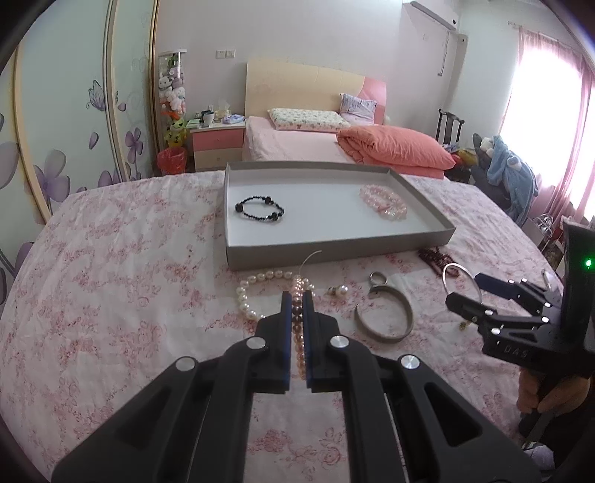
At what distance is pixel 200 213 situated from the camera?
0.300m

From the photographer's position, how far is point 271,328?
83 mm

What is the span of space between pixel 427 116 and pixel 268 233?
3231 millimetres

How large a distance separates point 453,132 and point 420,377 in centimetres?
316.3

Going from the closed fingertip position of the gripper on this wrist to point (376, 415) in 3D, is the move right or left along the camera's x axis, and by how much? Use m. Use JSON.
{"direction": "right", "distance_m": 0.020}

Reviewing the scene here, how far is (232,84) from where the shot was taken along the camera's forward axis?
5.496ft

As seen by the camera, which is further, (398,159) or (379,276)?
(398,159)

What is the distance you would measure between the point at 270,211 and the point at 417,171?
50.99 inches

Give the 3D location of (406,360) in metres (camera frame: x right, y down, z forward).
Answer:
(0.035, 0.038, 0.060)

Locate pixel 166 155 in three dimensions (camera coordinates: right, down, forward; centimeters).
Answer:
(-110.3, -73.8, 160.4)

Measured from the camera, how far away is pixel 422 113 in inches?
91.31

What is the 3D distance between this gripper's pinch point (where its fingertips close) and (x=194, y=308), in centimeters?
11.7

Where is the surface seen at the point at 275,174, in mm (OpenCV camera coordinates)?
(-36, -117, 383)

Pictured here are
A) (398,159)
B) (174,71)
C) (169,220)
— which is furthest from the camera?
(174,71)

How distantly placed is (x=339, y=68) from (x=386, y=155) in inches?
56.19

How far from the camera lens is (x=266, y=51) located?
1.531 meters

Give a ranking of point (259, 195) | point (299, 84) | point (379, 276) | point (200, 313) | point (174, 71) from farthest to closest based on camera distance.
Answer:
point (299, 84) > point (174, 71) > point (259, 195) > point (379, 276) > point (200, 313)

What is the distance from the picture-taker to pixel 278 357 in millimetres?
68

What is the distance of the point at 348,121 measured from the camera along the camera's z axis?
1.851 m

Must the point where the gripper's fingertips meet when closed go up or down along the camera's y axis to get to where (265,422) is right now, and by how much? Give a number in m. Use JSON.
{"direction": "down", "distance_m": 0.098}

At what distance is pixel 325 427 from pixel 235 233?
0.230 meters

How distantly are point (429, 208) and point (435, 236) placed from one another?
86 mm

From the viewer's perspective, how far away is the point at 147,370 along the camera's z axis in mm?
137

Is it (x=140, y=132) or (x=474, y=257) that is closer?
(x=474, y=257)

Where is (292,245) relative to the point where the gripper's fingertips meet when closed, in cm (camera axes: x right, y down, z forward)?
(-0.4, -3.2, 9.2)

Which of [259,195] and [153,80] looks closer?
[259,195]

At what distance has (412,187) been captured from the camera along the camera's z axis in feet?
1.249
